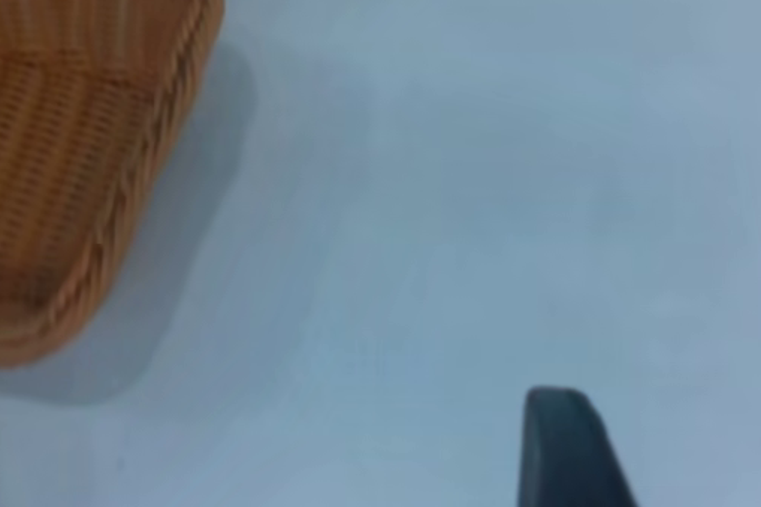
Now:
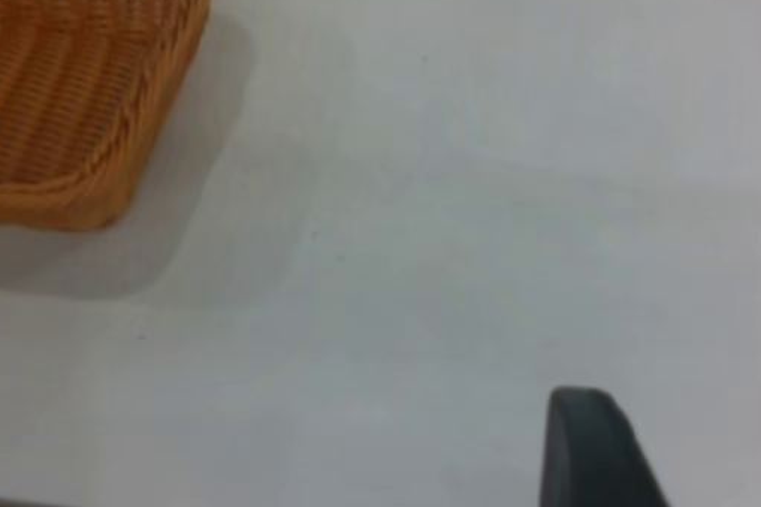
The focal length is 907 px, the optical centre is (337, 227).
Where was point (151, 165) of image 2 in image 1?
[133, 239]
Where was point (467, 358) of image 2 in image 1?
[482, 499]
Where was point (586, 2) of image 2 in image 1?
[640, 47]
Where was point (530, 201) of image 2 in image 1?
[561, 304]
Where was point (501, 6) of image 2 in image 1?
[541, 48]
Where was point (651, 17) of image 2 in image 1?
[713, 70]
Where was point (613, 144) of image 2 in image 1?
[660, 235]
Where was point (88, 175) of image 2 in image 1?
[54, 326]
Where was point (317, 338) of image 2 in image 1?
[316, 467]
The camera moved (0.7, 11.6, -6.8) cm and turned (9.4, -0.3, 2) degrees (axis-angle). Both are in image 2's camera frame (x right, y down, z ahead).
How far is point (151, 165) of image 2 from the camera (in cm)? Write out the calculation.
Same point in image 1: (133, 239)
Lens distortion: small
With the camera's turn undone = (133, 239) rotated by (-9.4, 0.3, -2) degrees = (138, 397)
Shift in y = 397 - 165 = 232 px
Pixels from centre = 397 - 227 = 170 px
Depth = (focal length × move down - pixels from centre × move ahead) / shift = (907 × 11.6 - 170 × (-6.8)) / 232 = (10521.2 - (-1156)) / 232 = 11677.2 / 232 = 50.3 cm
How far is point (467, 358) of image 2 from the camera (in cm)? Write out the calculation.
Same point in image 1: (482, 499)
Lens distortion: small
With the camera's turn undone = (482, 499) rotated by (-9.4, 0.3, -2) degrees = (509, 666)
Shift in y = 666 - 358 = 308 px
Pixels from centre = 666 - 227 = 439 px
Depth = (focal length × move down - pixels from centre × move ahead) / shift = (907 × 11.6 - 439 × (-6.8)) / 308 = (10521.2 - (-2985.2)) / 308 = 13506.4 / 308 = 43.9 cm
